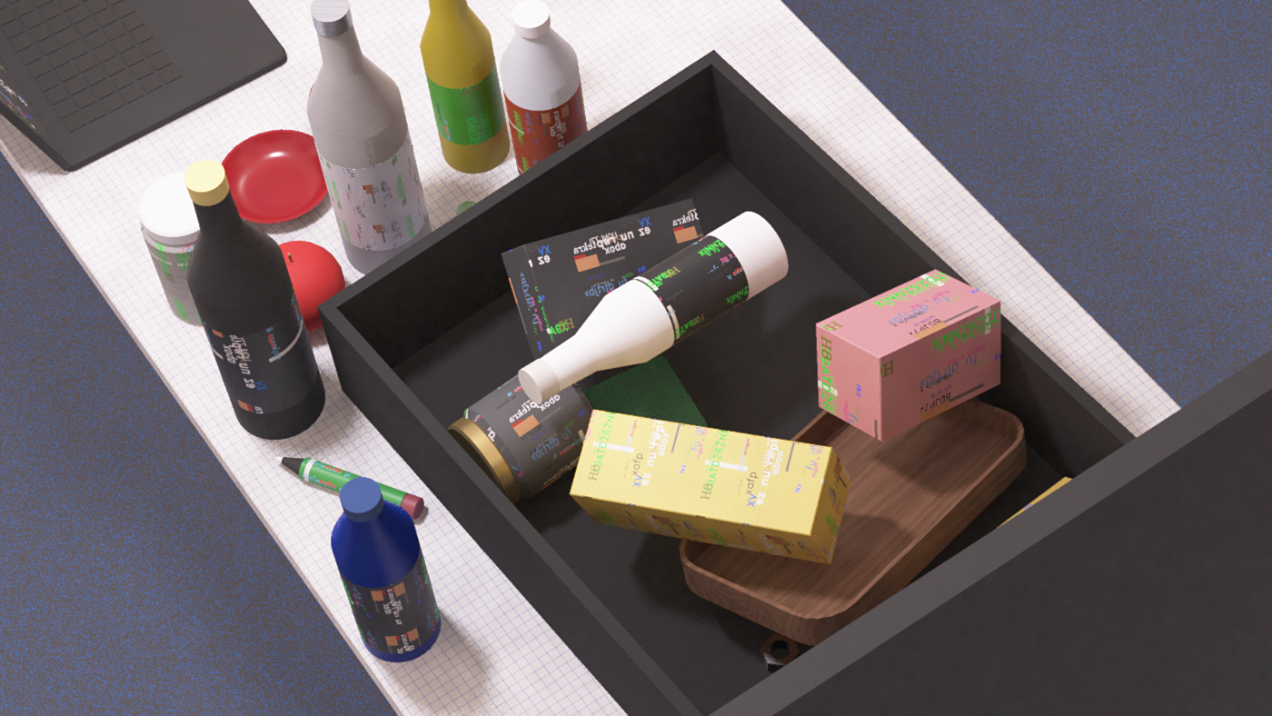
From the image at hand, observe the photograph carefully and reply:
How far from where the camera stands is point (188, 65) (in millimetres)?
2397

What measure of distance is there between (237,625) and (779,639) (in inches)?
47.79

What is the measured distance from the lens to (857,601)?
75.97 inches

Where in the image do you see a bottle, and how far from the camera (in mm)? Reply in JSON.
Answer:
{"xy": [363, 145], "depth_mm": 2115}

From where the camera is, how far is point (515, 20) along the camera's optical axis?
7.023 feet

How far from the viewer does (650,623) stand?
6.740 feet

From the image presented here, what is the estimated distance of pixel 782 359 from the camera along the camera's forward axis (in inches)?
85.92

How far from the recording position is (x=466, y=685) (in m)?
2.039

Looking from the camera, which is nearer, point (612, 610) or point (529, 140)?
point (612, 610)

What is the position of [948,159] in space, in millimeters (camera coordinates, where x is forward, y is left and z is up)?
(3396, -396, 252)

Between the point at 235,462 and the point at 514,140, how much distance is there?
1.174 ft

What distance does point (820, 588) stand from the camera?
1.984 m

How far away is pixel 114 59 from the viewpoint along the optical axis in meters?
2.406

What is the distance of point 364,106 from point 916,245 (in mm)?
446

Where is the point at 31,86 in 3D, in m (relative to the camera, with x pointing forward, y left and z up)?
(2.397, 0.542, 0.243)

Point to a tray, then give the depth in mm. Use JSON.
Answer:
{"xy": [878, 523], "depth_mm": 2029}

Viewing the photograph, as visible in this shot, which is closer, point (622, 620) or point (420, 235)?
point (622, 620)

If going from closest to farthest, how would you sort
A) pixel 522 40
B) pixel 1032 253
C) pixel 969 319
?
pixel 969 319
pixel 522 40
pixel 1032 253

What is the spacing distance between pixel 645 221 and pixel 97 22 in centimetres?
61.9
